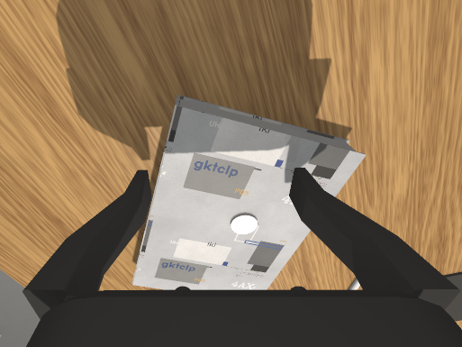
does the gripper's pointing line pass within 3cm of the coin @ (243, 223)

No

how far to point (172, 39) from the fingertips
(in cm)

The gap is 9.1cm.

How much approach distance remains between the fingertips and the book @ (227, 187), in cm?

I'd say 0.8cm.

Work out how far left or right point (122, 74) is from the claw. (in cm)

Approximately 6.1cm left.

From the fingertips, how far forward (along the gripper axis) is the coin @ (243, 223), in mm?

Roughly 7mm.

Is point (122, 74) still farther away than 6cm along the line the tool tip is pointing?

No

